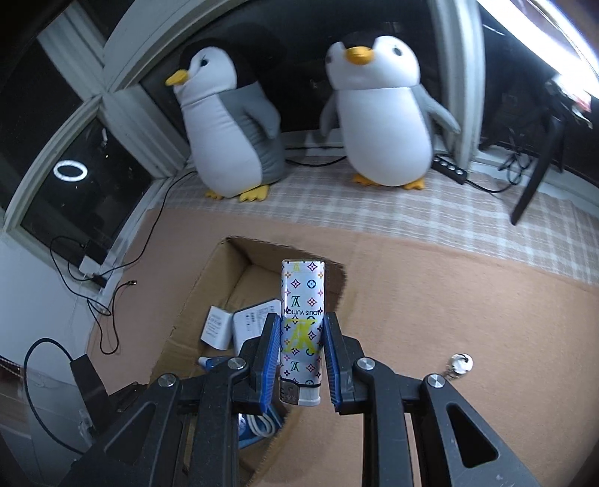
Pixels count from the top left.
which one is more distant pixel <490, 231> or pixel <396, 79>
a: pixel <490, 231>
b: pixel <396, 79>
a
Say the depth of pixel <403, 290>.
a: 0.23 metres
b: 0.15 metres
a
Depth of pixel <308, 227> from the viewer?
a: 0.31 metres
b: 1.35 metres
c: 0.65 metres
a
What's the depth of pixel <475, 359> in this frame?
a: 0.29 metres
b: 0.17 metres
b
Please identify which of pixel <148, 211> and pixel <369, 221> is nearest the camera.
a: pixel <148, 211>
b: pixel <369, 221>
b
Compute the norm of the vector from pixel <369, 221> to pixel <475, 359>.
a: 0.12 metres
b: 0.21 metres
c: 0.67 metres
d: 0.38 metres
b
